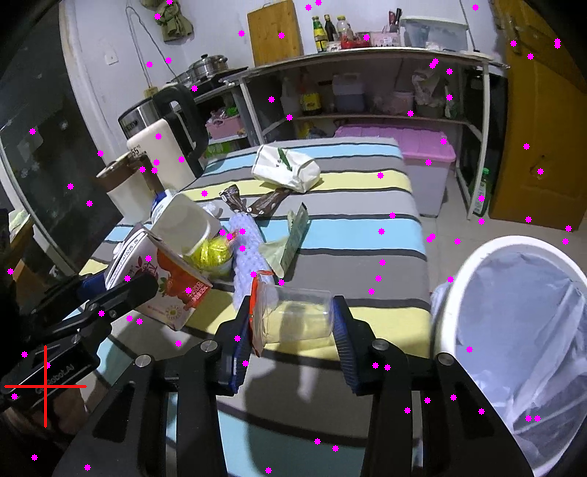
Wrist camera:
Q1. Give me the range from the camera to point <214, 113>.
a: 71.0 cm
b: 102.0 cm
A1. b

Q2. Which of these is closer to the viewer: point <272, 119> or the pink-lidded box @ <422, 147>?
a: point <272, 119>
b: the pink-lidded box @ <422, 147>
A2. b

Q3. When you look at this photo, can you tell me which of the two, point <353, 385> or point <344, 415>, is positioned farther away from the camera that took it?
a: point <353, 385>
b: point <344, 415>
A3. b

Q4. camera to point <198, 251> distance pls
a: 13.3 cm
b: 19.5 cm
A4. b

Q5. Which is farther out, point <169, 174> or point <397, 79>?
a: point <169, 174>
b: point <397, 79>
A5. b

